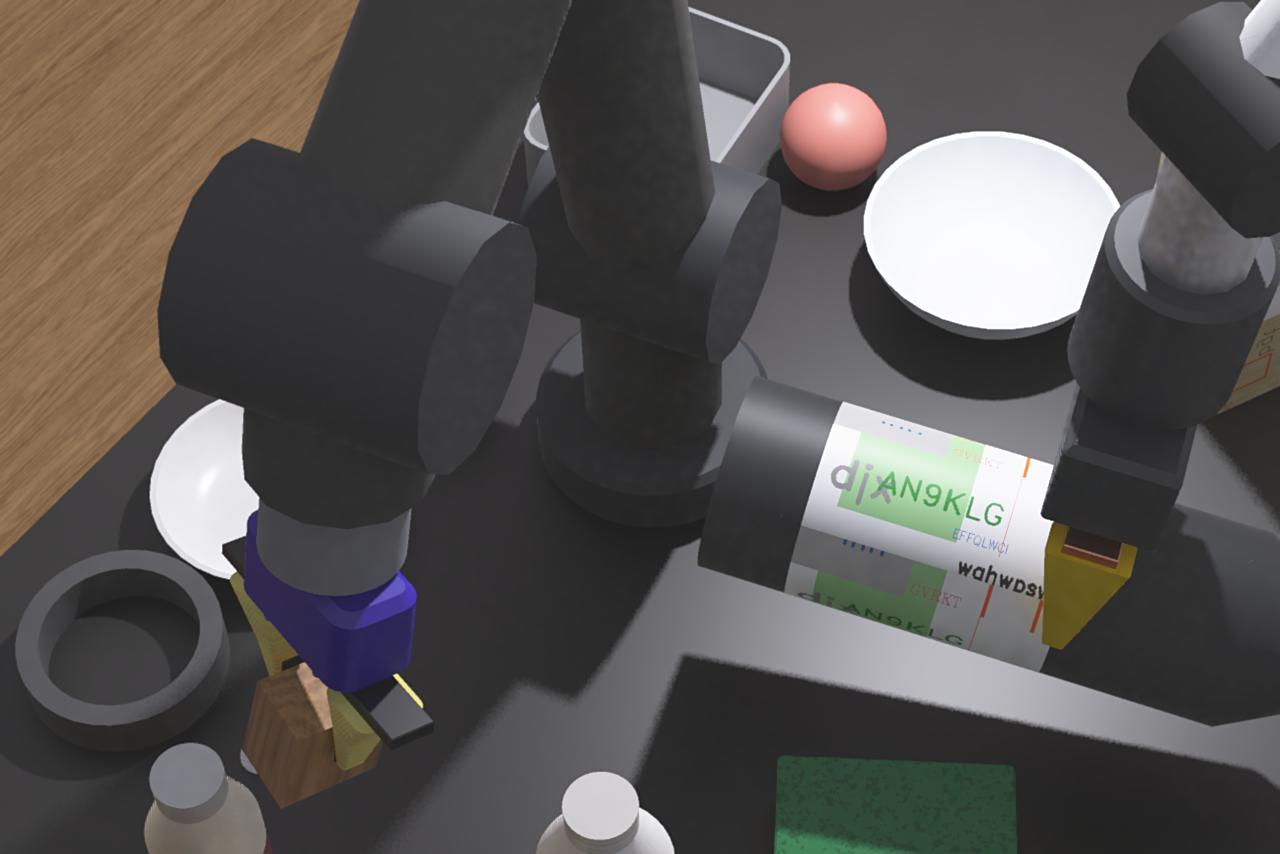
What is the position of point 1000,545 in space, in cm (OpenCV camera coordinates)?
(15.1, 5.0, 113.1)

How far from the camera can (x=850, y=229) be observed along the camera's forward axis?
1.433 metres

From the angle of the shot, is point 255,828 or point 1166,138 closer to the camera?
point 1166,138

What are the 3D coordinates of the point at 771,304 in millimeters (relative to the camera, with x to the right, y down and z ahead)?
(69, -64, 1404)

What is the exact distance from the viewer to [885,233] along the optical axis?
4.588 ft

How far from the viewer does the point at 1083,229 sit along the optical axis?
4.602 feet

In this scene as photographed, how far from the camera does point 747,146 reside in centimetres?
142.5

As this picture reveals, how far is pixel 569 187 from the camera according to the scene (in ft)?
3.775

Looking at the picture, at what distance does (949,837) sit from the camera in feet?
3.848

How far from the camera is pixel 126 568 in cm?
128.6

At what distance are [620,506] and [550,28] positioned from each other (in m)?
0.431

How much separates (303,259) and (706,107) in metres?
0.650

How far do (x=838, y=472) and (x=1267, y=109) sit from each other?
0.299m

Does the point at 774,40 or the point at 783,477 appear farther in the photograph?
the point at 774,40

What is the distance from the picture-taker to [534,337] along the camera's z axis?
4.576 ft

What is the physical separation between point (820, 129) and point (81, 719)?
0.486 meters

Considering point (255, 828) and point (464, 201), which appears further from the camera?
point (255, 828)
